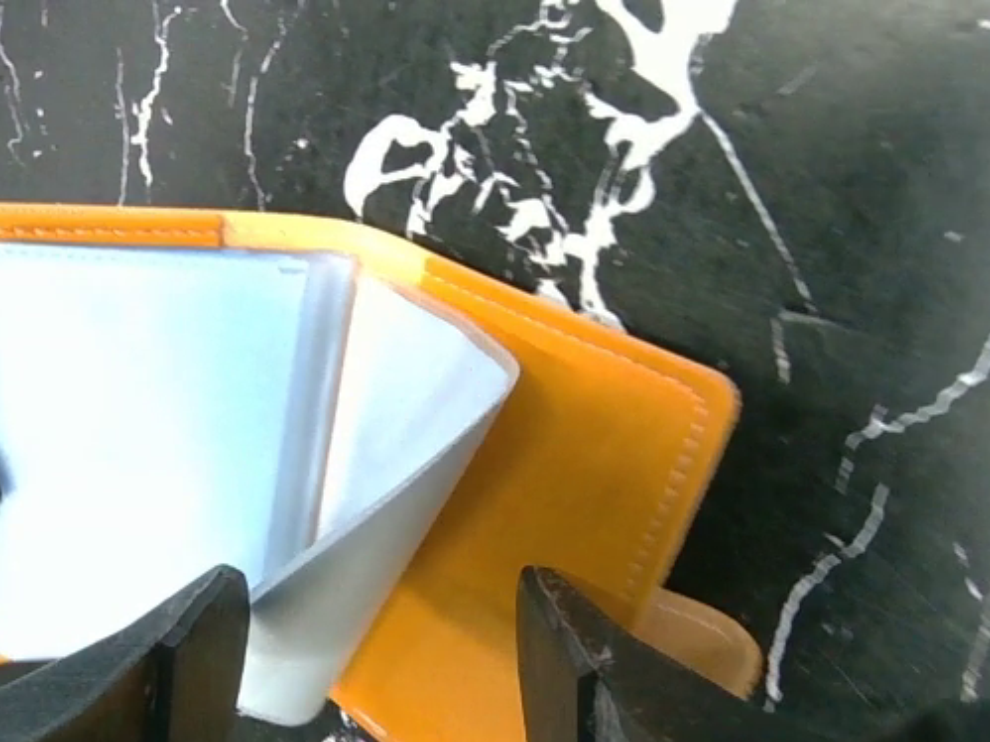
Measure how far the orange leather wallet is from the gripper's fingertips. (Unit: meters) A rough figure will do. Leave out the unit.
0.04
